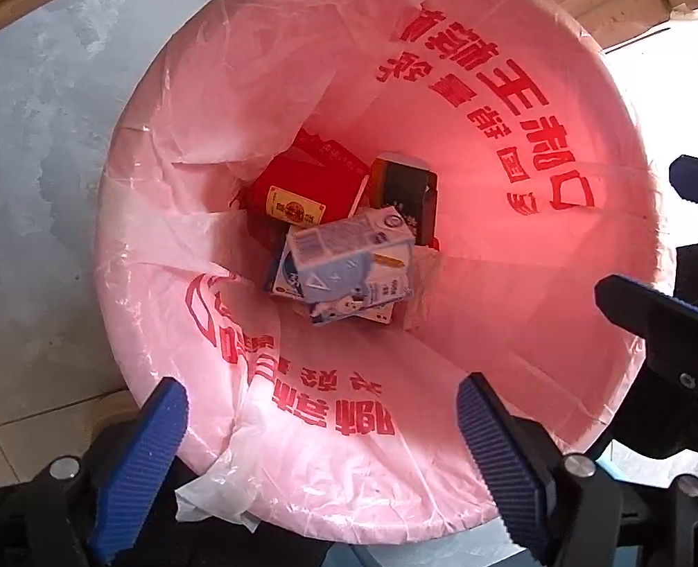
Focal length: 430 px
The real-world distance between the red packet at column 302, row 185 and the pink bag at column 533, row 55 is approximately 21 centimeters.
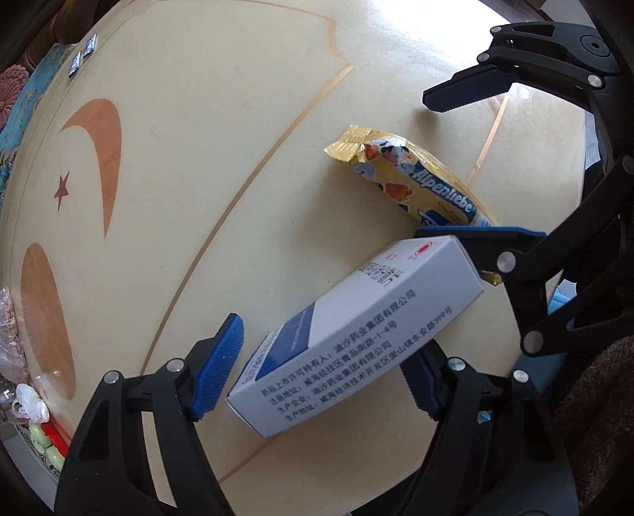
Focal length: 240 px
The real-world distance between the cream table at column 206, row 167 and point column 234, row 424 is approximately 16 centimeters.
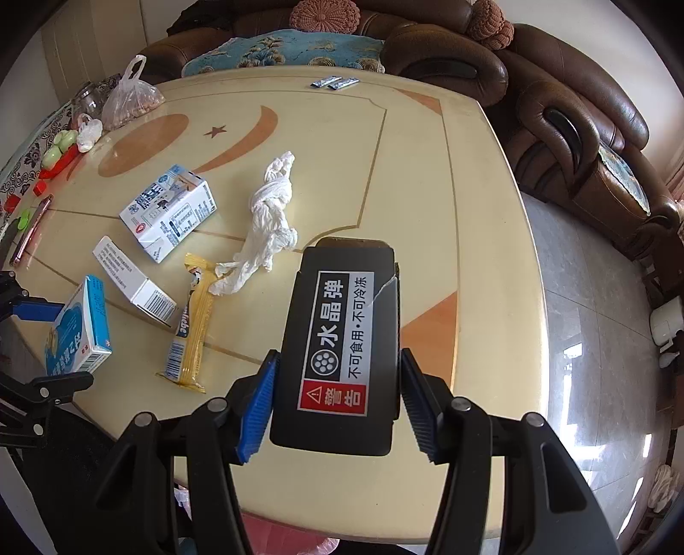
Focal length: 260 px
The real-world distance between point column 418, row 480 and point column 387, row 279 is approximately 15 centimeters.
